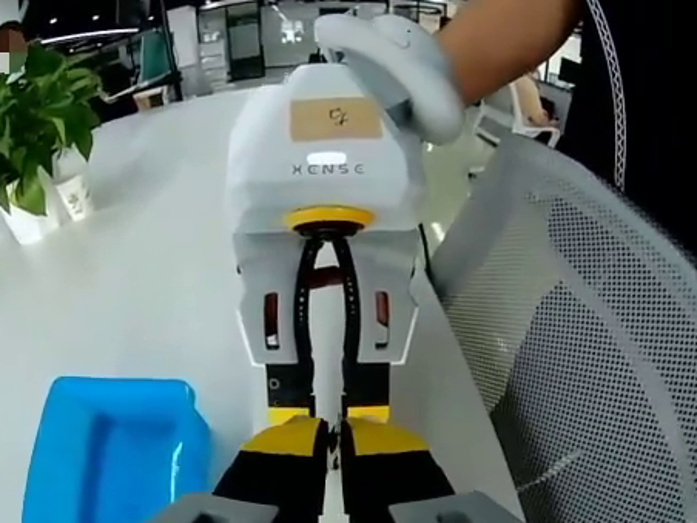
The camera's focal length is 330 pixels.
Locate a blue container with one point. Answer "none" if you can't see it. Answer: column 108, row 471
